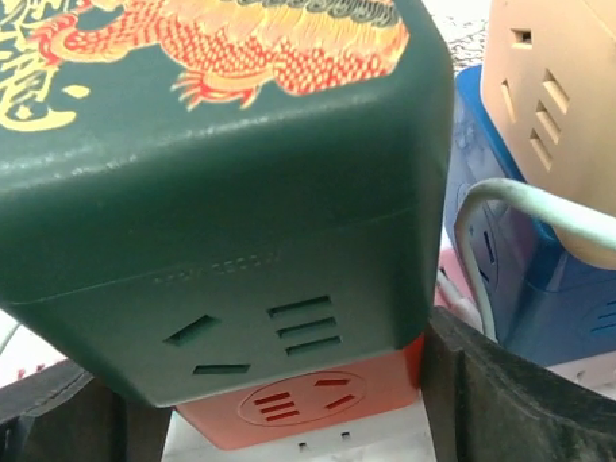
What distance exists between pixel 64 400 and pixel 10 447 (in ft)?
0.050

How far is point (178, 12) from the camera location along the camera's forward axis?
62 mm

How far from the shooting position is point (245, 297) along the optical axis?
70 millimetres

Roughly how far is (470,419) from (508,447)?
0.020 m

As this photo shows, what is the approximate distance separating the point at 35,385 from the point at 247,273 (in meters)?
0.051

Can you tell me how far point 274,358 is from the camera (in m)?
0.086

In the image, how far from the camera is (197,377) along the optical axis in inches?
3.43

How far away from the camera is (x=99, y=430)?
0.095 meters

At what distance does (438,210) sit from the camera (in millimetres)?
67

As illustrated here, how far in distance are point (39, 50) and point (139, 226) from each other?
25mm

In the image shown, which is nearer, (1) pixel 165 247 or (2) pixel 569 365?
(1) pixel 165 247

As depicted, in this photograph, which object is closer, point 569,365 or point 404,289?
point 404,289

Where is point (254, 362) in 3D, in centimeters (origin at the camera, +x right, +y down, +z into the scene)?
(-0.9, 2.2, 8.6)

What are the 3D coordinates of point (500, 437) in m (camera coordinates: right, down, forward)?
(0.031, 0.033, 0.082)

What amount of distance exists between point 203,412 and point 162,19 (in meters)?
0.083

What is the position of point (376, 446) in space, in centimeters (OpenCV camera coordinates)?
(2.8, 9.0, 21.7)

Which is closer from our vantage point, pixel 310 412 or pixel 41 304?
pixel 41 304

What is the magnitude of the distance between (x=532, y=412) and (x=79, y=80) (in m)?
0.072

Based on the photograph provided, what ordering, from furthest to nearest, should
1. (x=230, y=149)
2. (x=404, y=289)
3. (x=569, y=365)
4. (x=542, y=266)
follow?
(x=569, y=365), (x=542, y=266), (x=404, y=289), (x=230, y=149)

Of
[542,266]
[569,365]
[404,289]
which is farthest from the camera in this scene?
[569,365]

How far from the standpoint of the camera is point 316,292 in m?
0.072

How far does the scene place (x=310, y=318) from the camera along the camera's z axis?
3.04 inches

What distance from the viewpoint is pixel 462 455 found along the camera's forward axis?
104 mm
